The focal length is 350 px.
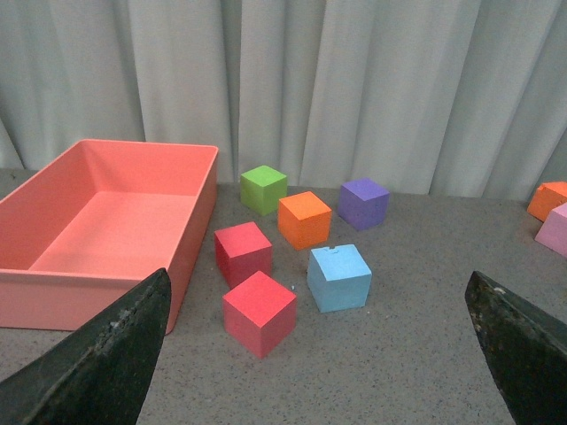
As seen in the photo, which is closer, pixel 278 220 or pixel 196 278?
pixel 196 278

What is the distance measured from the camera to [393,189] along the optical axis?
718mm

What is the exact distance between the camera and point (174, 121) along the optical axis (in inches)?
25.87

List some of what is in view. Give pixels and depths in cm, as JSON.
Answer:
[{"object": "counter", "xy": [415, 372], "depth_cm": 38.4}]

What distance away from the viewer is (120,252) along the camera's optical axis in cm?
52.1

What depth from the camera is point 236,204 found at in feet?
2.149

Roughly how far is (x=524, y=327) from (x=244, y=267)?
39.7cm

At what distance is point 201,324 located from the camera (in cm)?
42.2

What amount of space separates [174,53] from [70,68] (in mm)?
180

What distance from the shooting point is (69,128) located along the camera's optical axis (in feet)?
2.245

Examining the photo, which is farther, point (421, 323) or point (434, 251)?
point (434, 251)

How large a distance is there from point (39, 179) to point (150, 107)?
232mm

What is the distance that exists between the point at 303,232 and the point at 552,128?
1.672 ft

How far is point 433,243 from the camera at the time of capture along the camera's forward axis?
23.27 inches

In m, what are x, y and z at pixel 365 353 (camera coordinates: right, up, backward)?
(0.094, -0.155, -0.401)

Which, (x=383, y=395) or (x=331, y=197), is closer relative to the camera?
(x=383, y=395)

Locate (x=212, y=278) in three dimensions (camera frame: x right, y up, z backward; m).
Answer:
(-0.098, -0.084, -0.489)

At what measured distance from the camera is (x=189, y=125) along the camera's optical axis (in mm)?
660
